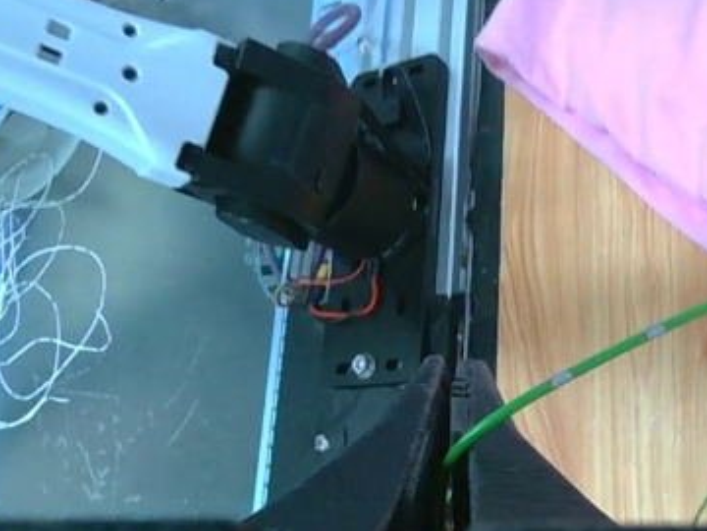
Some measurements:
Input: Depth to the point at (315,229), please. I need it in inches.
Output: 16.8
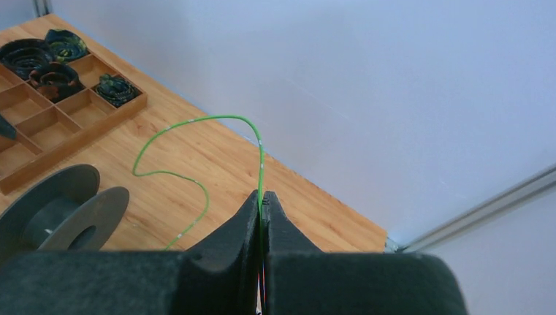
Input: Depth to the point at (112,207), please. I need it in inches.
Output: 20.0
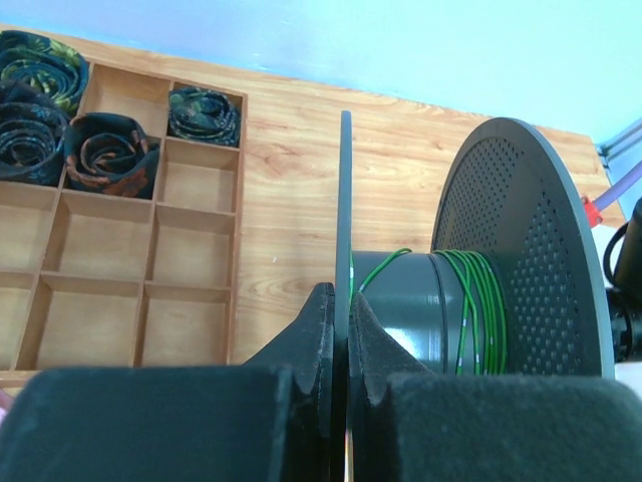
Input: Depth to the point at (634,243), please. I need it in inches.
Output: 10.6
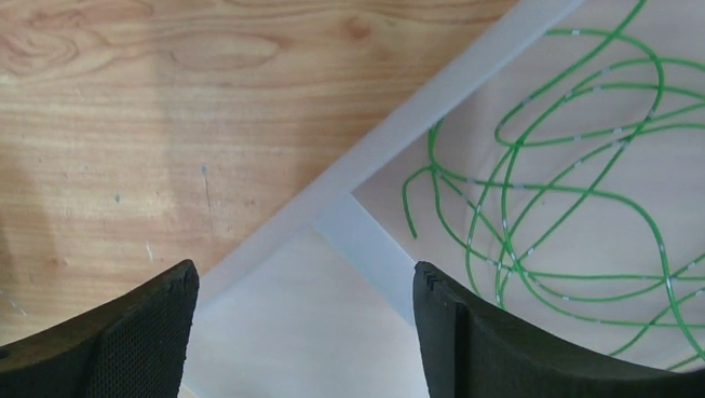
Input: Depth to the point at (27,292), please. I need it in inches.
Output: 9.1
